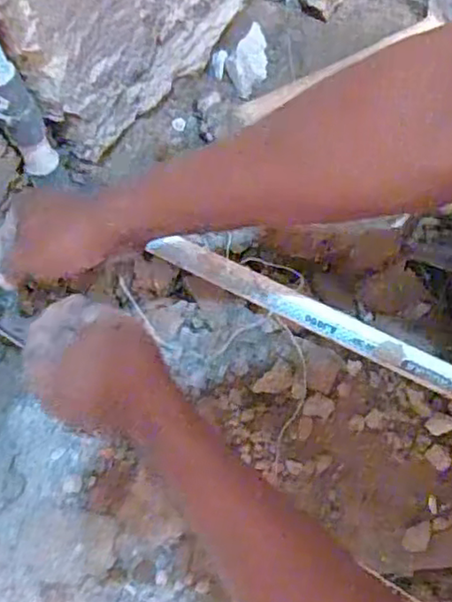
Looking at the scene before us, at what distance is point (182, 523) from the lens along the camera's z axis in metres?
0.543

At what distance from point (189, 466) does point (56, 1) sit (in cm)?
39.0

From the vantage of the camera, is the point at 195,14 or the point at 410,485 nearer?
the point at 410,485

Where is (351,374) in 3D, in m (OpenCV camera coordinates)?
(0.116, 0.067, 0.588)

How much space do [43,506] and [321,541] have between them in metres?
0.230

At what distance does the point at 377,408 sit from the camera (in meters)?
0.576

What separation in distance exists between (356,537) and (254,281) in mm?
236

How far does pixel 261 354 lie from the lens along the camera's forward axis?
0.602 meters

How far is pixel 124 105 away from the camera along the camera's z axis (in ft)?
2.098

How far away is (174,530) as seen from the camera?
21.22 inches

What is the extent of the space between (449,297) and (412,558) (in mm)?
241

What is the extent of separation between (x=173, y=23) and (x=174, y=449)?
1.369ft

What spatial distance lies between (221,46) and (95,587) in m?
0.566

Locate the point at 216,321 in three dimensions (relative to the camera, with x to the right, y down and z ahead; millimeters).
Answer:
(-8, 19, 617)

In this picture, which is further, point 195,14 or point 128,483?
point 195,14

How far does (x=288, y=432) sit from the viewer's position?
57.7 centimetres

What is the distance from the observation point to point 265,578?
529mm

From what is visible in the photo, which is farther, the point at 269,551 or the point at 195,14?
the point at 195,14

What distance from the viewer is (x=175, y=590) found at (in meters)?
0.521

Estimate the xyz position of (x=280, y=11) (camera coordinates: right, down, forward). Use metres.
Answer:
(0.067, -0.347, 0.762)

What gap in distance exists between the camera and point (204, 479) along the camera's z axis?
56.2cm
